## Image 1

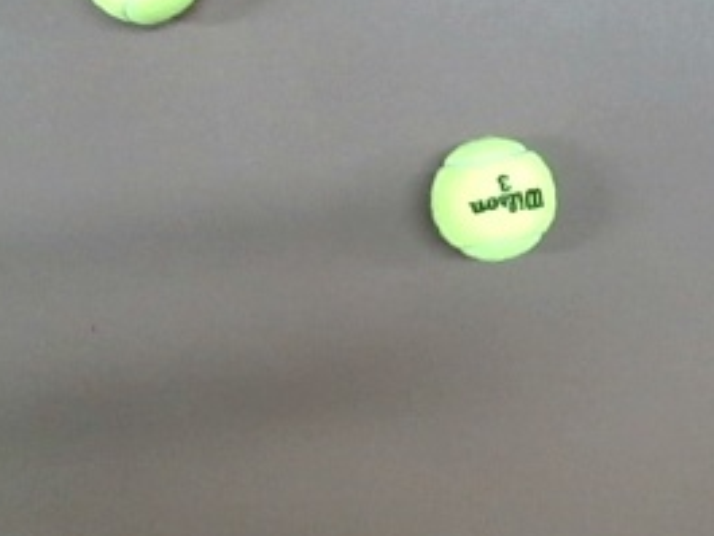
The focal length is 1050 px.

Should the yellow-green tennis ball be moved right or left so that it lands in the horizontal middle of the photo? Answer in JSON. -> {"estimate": "left"}
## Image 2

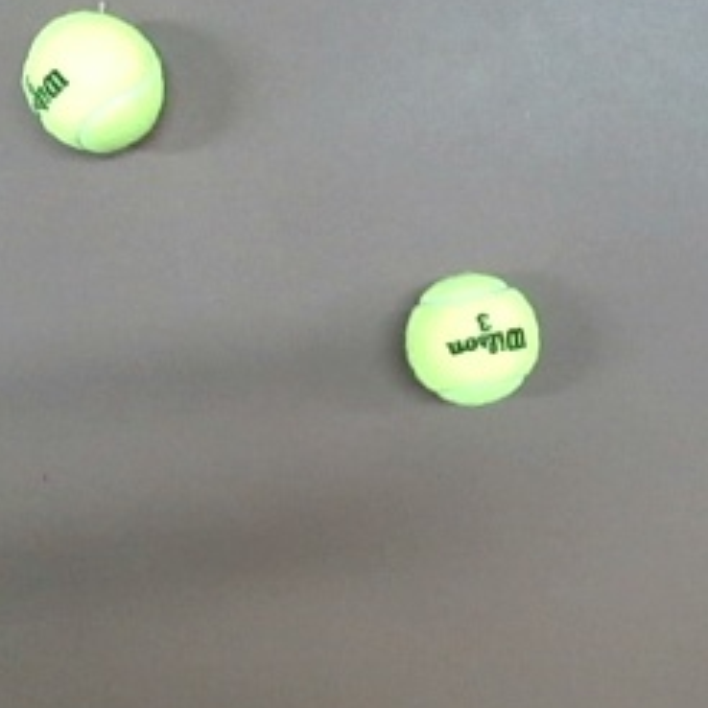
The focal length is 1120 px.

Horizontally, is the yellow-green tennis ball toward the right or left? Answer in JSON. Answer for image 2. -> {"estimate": "right"}
